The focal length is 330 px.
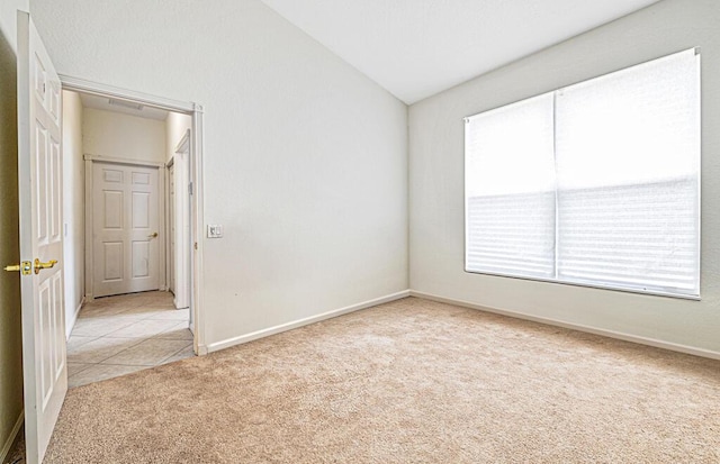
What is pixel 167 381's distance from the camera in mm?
2412

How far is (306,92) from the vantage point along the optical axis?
3.68 metres

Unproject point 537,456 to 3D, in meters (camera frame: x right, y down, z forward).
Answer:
(0.84, 1.07, 1.59)

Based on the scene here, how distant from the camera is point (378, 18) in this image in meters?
3.41

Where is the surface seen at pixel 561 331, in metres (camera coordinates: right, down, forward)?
(2.02, 1.00, 3.34)

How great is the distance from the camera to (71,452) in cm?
166

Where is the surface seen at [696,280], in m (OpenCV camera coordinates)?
(2.70, 0.39, 2.67)

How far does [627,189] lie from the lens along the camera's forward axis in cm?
301

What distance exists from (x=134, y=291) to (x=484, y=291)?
545cm

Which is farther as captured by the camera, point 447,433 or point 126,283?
point 126,283

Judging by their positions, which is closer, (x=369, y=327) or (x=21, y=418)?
(x=21, y=418)

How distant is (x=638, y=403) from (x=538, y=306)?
1.67 m

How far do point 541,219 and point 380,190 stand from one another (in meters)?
2.01

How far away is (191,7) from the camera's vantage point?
9.30 feet

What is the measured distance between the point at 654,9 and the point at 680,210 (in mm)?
1712

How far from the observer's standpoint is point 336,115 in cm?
402

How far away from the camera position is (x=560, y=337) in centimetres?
318

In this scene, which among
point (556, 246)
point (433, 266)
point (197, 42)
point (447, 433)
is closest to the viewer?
point (447, 433)

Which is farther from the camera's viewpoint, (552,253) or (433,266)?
(433,266)

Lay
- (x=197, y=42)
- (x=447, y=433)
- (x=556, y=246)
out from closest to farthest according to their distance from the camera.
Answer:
(x=447, y=433)
(x=197, y=42)
(x=556, y=246)

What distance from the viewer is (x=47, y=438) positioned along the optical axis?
167 cm

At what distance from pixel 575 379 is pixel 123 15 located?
426cm

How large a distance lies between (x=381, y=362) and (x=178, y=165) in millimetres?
3787
